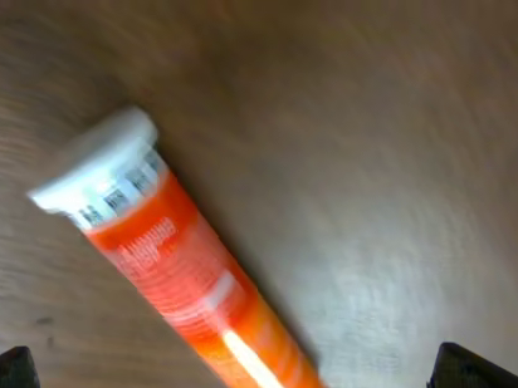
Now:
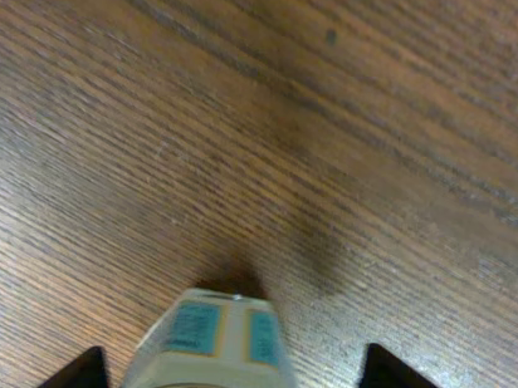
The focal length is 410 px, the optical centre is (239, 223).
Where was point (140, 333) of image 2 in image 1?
out of view
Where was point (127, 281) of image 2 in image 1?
out of view
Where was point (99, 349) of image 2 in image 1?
on the gripper
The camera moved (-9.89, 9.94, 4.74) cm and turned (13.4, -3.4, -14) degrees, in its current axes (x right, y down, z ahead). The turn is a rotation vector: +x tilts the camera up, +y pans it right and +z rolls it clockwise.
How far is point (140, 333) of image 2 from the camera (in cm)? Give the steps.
In image 1: out of view, so can't triangulate
Depth ≈ 12.0 cm
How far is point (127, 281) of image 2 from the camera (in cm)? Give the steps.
In image 1: out of view, so can't triangulate
Depth ≈ 11.6 cm
